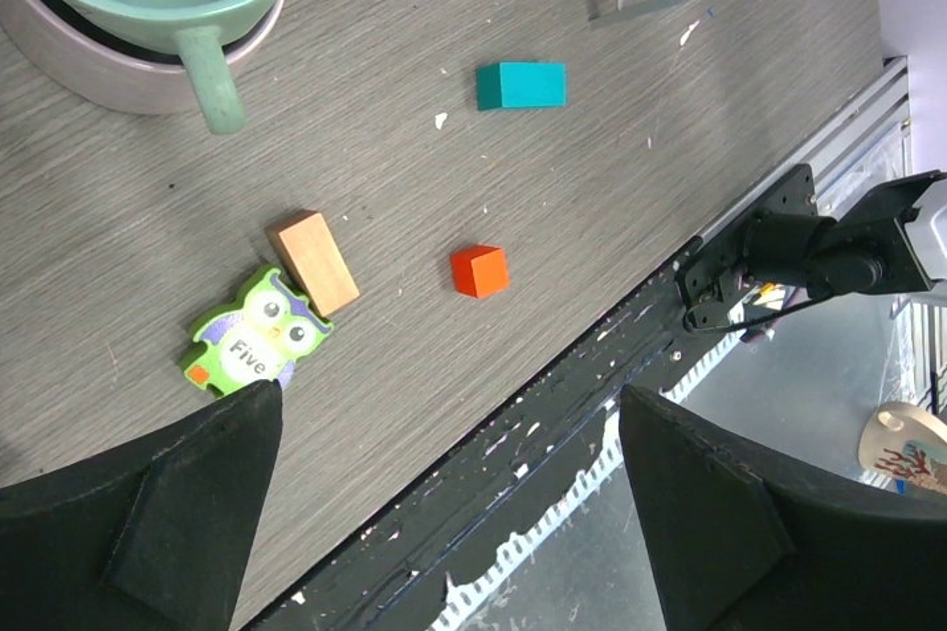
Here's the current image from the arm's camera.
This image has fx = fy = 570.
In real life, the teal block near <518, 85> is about 0.056 meters long.
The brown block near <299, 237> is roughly 0.026 meters across.
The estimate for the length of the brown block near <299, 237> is 0.052 meters.
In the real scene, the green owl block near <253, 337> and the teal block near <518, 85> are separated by 0.207 meters, point to point.
